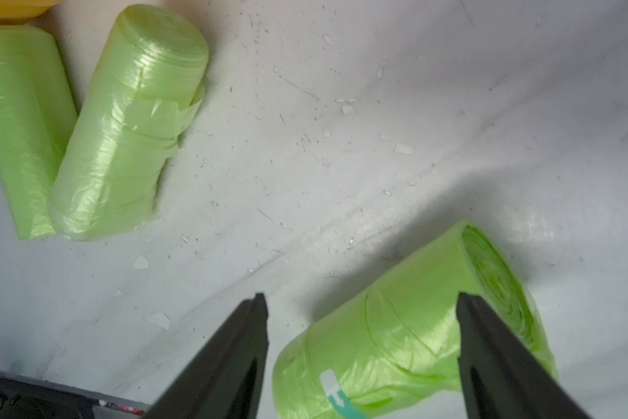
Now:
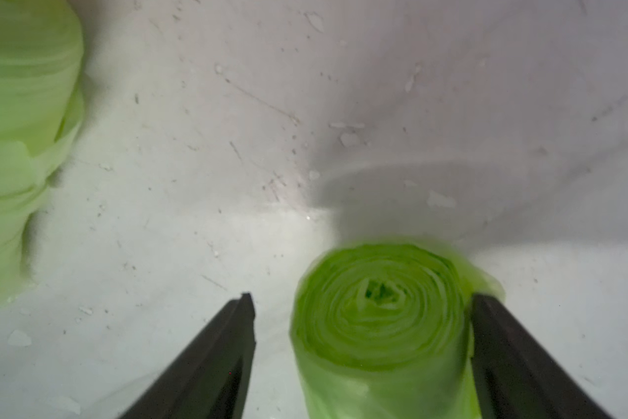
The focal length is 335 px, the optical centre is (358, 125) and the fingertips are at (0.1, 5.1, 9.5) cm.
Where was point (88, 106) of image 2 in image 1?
[206, 94]
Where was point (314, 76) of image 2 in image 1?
[327, 71]
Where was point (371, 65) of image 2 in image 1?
[358, 63]
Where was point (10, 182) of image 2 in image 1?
[165, 129]
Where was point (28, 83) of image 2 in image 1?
[185, 70]
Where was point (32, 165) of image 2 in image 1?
[177, 119]
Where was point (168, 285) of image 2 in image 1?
[237, 217]
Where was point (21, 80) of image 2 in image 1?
[183, 68]
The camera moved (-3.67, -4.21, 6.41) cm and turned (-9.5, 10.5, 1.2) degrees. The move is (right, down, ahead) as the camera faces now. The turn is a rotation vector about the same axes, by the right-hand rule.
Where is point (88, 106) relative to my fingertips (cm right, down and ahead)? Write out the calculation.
In image 1: (206, 94)
Lens distortion: small
With the camera's turn undone = (206, 94) rotated by (9.5, -10.5, -1.2) degrees = (116, 34)
Shift in y = 34 − 106 = -72 px
Pixels from centre = 34 − 125 = -91 px
Depth = (focal length × move down − pixels from centre × move ahead) / shift = (335 × (-4.21) − (-91) × 6.41) / (-72) = (-1410.35 − (-583.31)) / (-72) = -827.04 / (-72) = 11.5 cm
Right of the camera = (x − centre x) × depth / focal length = (88 − 358) × 11.5 / 335 = -9.3 cm
Down from the camera = (y − centre y) × depth / focal length = (106 − 125) × 11.5 / 335 = -0.7 cm
From the fingertips = (right, down, depth) − fingertips = (-9.3, -0.7, 11.5) − (0.1, 5.1, 9.5) = (-9.4, -5.8, 2.0) cm
Between the fingers? no
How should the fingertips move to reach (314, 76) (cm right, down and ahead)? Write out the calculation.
In image 1: (327, 71)
Lens distortion: small
With the camera's turn undone = (327, 71) rotated by (9.5, -10.5, -1.2) degrees = (259, 10)
Shift in y = 10 − 76 = -66 px
Pixels from centre = 10 − 125 = -115 px
Depth = (focal length × move down − pixels from centre × move ahead) / shift = (335 × (-4.21) − (-115) × 6.41) / (-66) = (-1410.35 − (-737.15)) / (-66) = -673.2 / (-66) = 10.2 cm
Right of the camera = (x − centre x) × depth / focal length = (314 − 358) × 10.2 / 335 = -1.3 cm
Down from the camera = (y − centre y) × depth / focal length = (76 − 125) × 10.2 / 335 = -1.5 cm
From the fingertips = (right, down, depth) − fingertips = (-1.3, -1.5, 10.2) − (0.1, 5.1, 9.5) = (-1.4, -6.6, 0.7) cm
Between the fingers? no
